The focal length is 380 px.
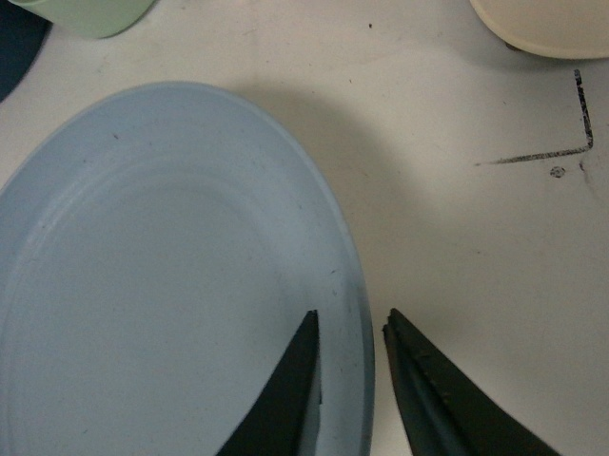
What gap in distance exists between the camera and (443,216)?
15.1 cm

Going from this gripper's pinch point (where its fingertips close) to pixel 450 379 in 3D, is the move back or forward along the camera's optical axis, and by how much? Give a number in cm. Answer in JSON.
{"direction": "back", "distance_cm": 2.6}

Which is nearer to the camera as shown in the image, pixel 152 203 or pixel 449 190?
pixel 449 190

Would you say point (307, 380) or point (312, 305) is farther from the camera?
point (312, 305)

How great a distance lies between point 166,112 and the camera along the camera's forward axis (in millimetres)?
175

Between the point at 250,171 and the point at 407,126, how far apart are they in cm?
7.2

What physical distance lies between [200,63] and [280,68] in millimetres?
56

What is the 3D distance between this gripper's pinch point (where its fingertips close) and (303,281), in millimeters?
44

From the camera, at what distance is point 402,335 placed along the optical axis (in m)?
0.09

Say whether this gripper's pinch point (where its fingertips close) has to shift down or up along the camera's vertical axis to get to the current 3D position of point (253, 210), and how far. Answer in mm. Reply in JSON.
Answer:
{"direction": "up", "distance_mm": 32}

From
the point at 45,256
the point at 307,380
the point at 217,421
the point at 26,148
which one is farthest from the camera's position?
the point at 26,148

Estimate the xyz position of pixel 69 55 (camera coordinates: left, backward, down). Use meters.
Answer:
(0.176, -0.281, -0.133)

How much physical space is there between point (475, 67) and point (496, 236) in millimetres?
76

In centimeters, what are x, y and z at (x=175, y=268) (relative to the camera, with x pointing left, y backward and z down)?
(5.8, -17.0, 1.6)

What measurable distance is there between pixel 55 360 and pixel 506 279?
0.682 ft

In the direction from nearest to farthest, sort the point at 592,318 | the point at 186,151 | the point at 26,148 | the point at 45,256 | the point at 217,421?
the point at 592,318, the point at 217,421, the point at 186,151, the point at 45,256, the point at 26,148

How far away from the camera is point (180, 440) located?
149mm

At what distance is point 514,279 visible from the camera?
13.6 centimetres

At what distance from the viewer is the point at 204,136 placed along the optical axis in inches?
6.75

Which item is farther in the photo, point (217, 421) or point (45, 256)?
point (45, 256)

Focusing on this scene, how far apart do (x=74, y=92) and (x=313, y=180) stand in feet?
0.75

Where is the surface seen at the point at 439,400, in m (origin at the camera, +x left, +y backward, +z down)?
(-0.025, -0.070, 0.031)

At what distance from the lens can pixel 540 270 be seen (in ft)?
0.44

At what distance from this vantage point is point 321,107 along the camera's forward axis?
18.7cm

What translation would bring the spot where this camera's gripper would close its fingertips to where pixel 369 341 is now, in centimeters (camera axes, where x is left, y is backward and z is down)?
(-1.1, -0.9, 0.9)

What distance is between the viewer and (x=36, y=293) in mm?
200

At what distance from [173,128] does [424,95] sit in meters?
0.12
